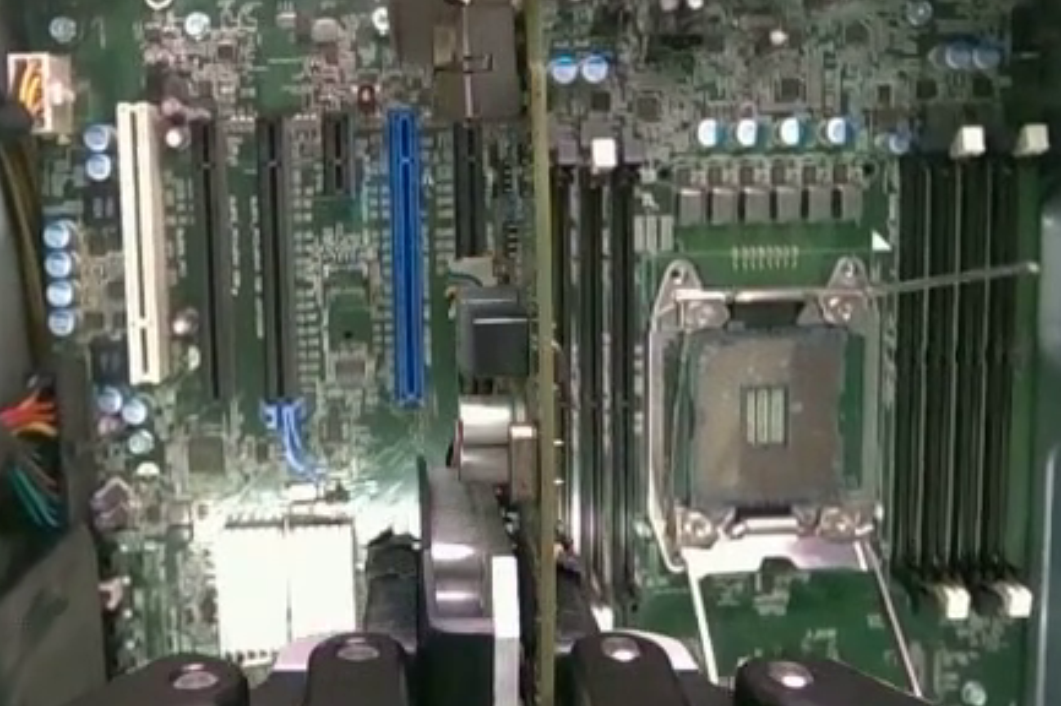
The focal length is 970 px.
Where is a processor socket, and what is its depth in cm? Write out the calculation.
Position in the image: (768, 413)
Endpoints: (761, 291), (765, 531)
Size in the image = √((765 - 761)² + (531 - 291)²) = 240 px
Actual size ≈ 7.8 cm
Distance from the camera = focal length · actual size / size in the image = 970 · 7.8 / 240 = 31.5 cm
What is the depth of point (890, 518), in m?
0.32
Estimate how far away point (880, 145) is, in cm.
30.5
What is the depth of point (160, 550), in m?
0.31
